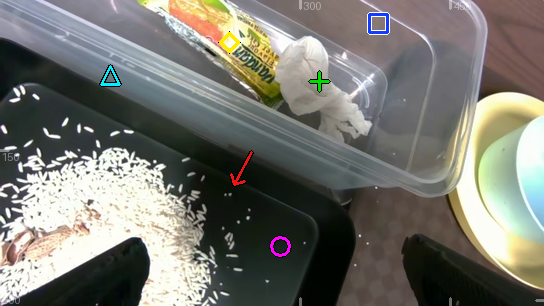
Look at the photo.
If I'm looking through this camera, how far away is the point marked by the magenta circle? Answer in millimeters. It's about 211 mm away.
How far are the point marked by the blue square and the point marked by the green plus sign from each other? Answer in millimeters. That's roughly 66 mm.
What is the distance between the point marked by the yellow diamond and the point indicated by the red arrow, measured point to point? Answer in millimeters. I'd say 117 mm.
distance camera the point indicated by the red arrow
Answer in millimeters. Maybe 213 mm.
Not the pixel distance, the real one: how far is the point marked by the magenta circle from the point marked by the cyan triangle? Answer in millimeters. Looks like 161 mm.
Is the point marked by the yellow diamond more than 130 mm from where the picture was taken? yes
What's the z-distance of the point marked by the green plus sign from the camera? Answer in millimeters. Roughly 197 mm from the viewpoint.
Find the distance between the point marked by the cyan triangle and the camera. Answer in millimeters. Depth: 153 mm.
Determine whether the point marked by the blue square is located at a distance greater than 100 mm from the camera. yes
